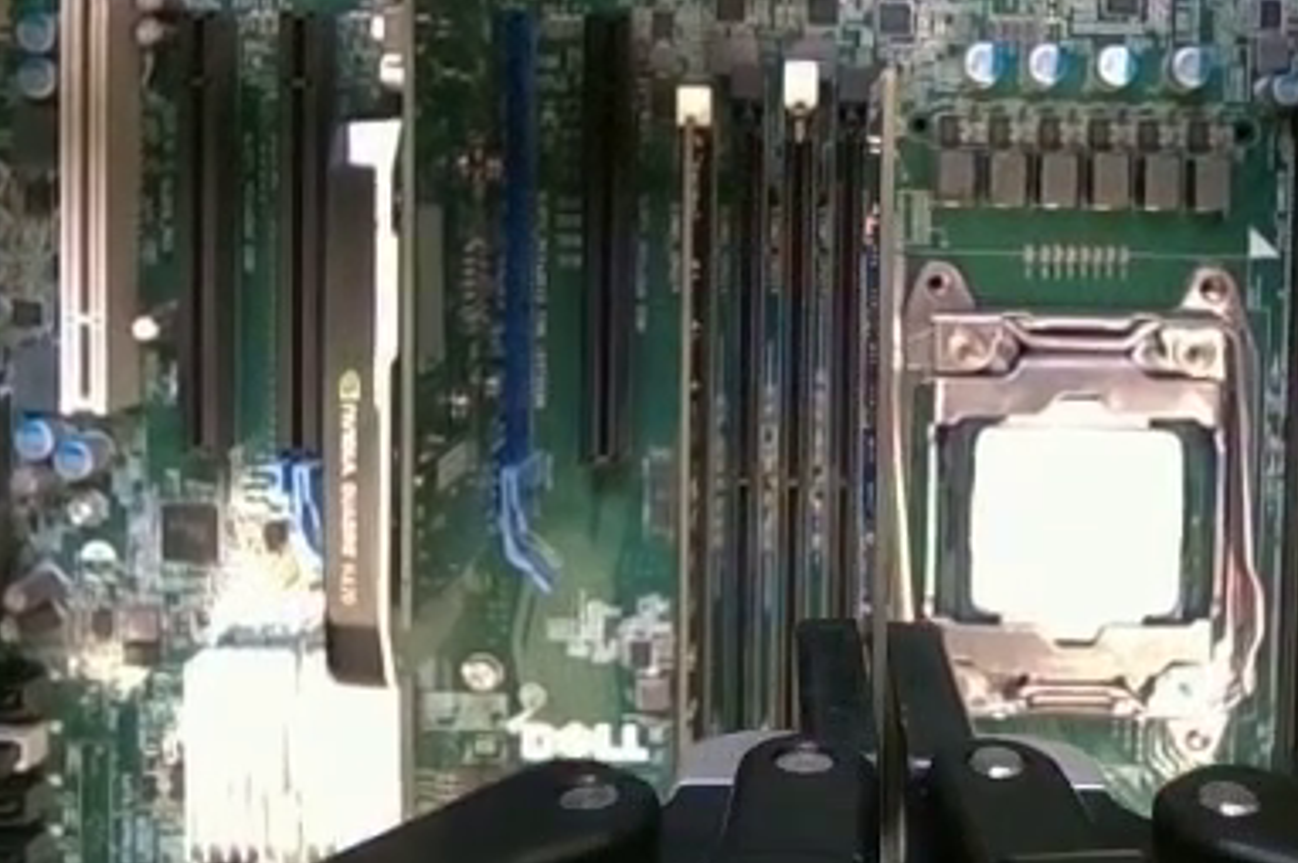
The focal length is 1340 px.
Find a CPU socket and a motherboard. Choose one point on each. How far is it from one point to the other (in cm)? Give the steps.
CPU socket: pixel (1078, 552), depth ≈ 27.0 cm
Motherboard: pixel (541, 256), depth ≈ 27.5 cm
Gap in the image plane ≈ 12.4 cm
Depth gap = 27.5 - 27.0 = 0.5 cm
Distance = √(gap in the image plane² + depth gap²) = √(12.4² + 0.5²) = 12.4 cm
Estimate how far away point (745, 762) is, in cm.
11.1
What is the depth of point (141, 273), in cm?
27.3
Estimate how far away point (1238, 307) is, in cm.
27.4
